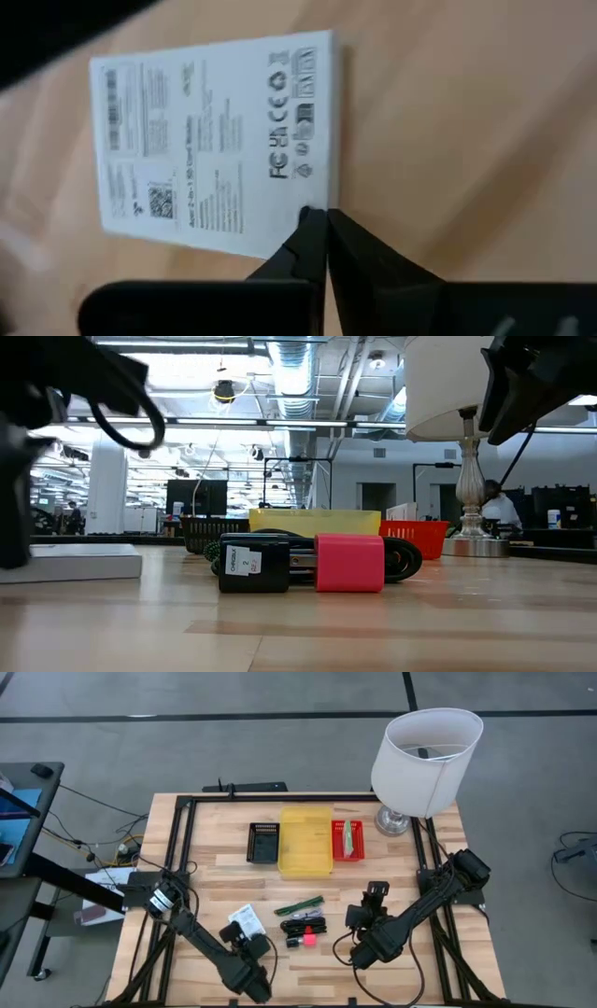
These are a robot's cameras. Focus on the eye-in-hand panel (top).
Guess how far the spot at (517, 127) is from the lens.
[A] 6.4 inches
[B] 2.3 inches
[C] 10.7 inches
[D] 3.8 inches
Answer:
[D] 3.8 inches
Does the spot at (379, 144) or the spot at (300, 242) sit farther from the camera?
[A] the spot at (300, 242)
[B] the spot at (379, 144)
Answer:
[B] the spot at (379, 144)
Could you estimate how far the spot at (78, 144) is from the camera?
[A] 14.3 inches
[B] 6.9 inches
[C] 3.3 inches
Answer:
[B] 6.9 inches
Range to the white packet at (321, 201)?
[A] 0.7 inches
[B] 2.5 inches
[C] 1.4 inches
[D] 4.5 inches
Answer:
[D] 4.5 inches
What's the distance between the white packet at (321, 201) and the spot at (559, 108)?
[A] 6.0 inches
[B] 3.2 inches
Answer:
[B] 3.2 inches
